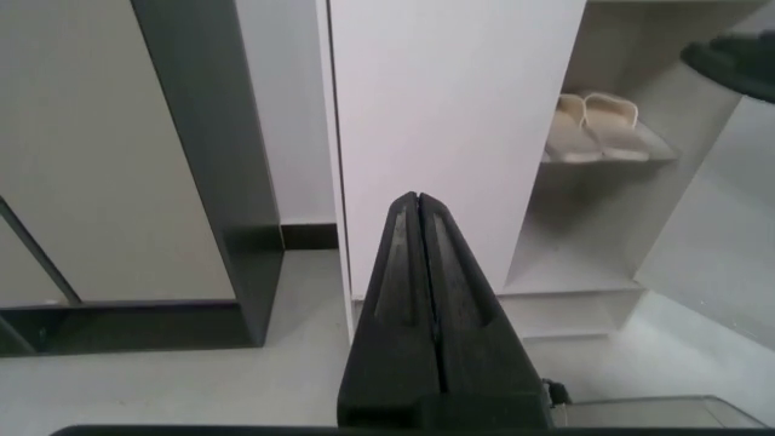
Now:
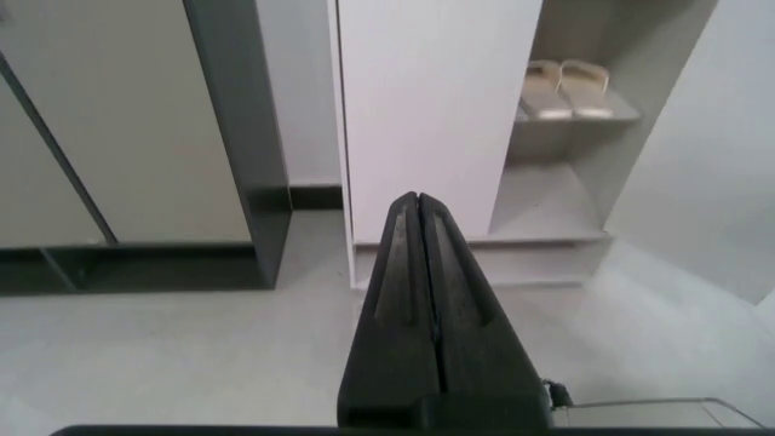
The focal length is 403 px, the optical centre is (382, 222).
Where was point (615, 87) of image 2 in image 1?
[645, 122]
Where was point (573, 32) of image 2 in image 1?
[594, 58]
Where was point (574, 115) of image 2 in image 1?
[603, 156]
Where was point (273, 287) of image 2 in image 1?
[261, 344]
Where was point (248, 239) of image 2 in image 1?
[232, 296]
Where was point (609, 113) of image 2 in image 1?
[644, 154]
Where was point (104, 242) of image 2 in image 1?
[66, 302]
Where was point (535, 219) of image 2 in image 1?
[556, 267]
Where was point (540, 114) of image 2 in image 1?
[565, 155]
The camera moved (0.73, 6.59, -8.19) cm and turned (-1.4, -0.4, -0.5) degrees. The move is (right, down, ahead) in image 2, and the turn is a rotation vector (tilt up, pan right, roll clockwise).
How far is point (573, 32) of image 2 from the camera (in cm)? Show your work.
In image 1: (594, 58)
Lens distortion: small
With the camera's turn undone = (594, 58) rotated by (1.4, 0.4, 0.5) degrees = (601, 48)
Shift in x = 601 - 573 = 28 px
Pixels from centre = 601 - 382 = 219 px
Depth = (focal length * move right - pixels from centre * move ahead) / shift = (403 * 0.73 - 219 * (-8.19)) / 28 = (294.19 - (-1793.61)) / 28 = 2087.8 / 28 = 74.6 cm
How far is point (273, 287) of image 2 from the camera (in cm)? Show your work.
In image 1: (261, 344)
Lens distortion: small
With the camera's turn undone = (261, 344) rotated by (1.4, 0.4, 0.5) degrees = (264, 332)
Shift in y = 332 - 287 = 45 px
Pixels from centre = 332 - 222 = 110 px
Depth = (focal length * move down - pixels from centre * move ahead) / shift = (403 * 6.59 - 110 * (-8.19)) / 45 = (2655.77 - (-900.9)) / 45 = 3556.67 / 45 = 79.0 cm
